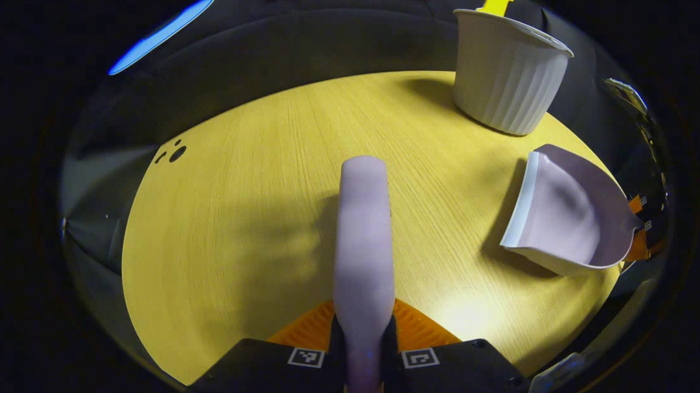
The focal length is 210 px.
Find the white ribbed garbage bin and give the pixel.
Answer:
(508, 69)

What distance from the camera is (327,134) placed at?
28.2cm

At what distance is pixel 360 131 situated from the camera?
280 mm

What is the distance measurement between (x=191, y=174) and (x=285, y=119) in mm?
197

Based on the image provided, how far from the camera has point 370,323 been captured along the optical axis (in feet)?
0.31

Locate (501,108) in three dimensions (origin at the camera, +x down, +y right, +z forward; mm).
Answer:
(-164, 234, 228)

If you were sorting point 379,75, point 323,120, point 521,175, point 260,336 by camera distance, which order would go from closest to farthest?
point 260,336
point 521,175
point 323,120
point 379,75

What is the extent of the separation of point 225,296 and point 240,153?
23.2 cm

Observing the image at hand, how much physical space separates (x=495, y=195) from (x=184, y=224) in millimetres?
402

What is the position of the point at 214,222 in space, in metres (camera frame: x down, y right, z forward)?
(0.033, -0.167, 0.209)

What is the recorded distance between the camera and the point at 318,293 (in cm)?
15.7

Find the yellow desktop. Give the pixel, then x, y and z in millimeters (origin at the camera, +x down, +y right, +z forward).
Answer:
(259,184), at (-19, -112, 236)

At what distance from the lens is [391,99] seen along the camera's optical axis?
1.105ft

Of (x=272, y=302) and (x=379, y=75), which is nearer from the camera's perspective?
(x=272, y=302)

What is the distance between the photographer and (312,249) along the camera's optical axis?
18.2 cm

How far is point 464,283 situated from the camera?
14.7cm

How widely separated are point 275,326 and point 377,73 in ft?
1.94

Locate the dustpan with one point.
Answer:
(566, 212)

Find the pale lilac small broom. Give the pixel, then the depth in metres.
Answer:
(365, 241), 0.124 metres

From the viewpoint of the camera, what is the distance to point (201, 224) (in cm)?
21.0
